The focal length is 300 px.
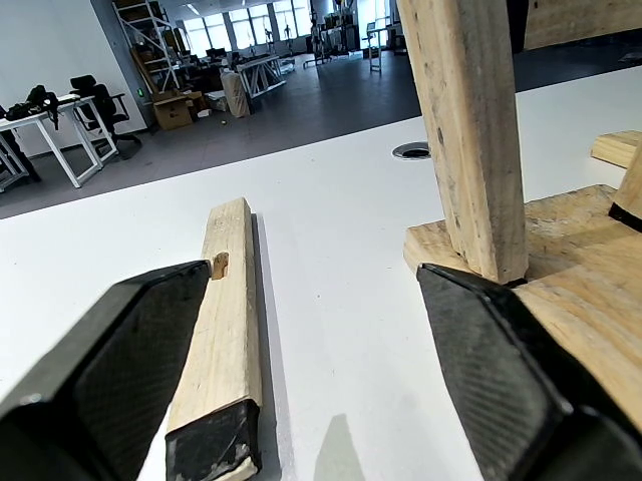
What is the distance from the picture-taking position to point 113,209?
1.221ft

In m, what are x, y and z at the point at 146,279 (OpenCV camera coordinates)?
(-0.042, 0.005, 0.073)

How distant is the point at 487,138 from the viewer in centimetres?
10.9

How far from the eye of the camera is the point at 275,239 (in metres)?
0.258

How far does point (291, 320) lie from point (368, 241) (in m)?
0.090

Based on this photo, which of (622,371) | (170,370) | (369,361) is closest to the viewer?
(170,370)

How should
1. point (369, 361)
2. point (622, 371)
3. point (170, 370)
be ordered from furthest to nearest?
point (369, 361), point (622, 371), point (170, 370)

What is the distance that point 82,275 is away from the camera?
0.264 meters

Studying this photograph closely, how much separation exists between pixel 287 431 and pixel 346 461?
0.094 ft

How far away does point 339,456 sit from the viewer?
4.84 inches

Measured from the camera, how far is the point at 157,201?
370 millimetres

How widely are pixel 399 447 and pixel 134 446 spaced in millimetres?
99

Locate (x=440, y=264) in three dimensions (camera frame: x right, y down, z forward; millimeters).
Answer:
(64, 4, 163)

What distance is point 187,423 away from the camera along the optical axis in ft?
0.397

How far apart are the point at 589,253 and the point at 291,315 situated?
0.529ft

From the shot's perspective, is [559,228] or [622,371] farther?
[559,228]

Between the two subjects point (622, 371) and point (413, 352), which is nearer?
point (622, 371)

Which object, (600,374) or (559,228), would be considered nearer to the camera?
(600,374)

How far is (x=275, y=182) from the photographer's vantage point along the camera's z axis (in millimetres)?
360

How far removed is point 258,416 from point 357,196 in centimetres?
21.8

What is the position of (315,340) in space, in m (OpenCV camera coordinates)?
(-0.004, 0.047, 0.170)

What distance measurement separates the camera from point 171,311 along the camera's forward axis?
7.6cm
